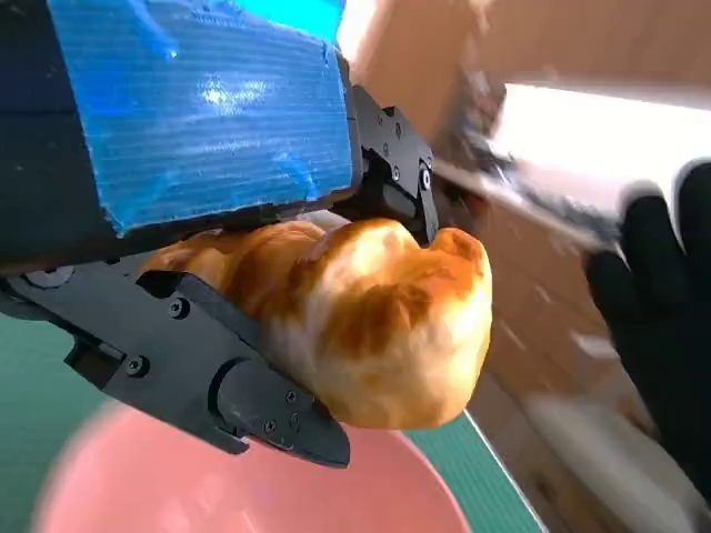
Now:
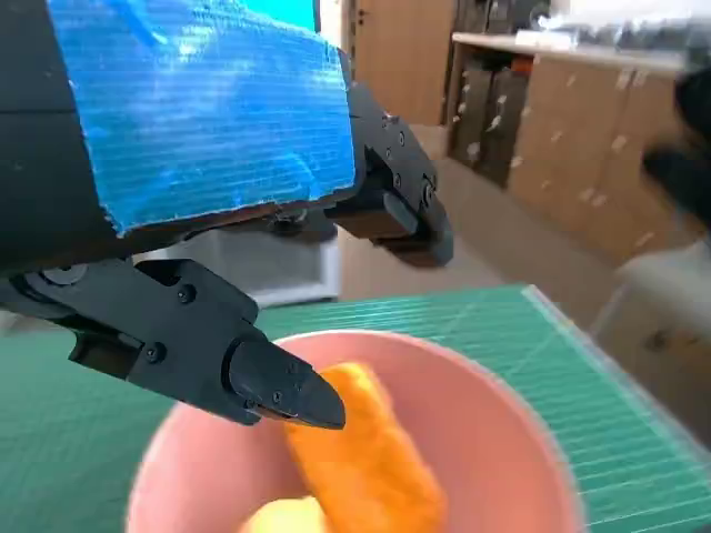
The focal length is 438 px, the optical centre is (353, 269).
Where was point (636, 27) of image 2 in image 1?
[572, 204]
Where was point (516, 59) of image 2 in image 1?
[471, 196]
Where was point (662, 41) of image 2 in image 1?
[592, 223]
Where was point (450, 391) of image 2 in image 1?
[386, 467]
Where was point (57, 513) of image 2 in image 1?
out of view
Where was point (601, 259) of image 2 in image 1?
[510, 395]
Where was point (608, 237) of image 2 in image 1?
[520, 376]
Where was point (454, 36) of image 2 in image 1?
hidden
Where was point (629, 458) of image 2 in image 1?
out of view
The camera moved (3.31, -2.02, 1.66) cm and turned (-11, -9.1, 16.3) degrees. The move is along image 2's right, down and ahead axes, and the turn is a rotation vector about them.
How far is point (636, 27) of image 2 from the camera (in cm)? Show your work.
Match in image 1: (572, 204)
Lens distortion: small
Corrected for the turn = (572, 204) rotated by (11, 9.1, -16.3) degrees = (639, 22)
Shift in y = 22 − 27 = -5 px, too small to triangulate
Depth by eye ≈ 186.7 cm
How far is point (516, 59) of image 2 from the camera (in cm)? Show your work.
Match in image 1: (471, 196)
Lens distortion: small
Corrected for the turn = (471, 196) rotated by (11, 9.1, -16.3) degrees = (517, 54)
Shift in y = 54 − 59 = -5 px, too small to triangulate
Depth by eye ≈ 254.5 cm
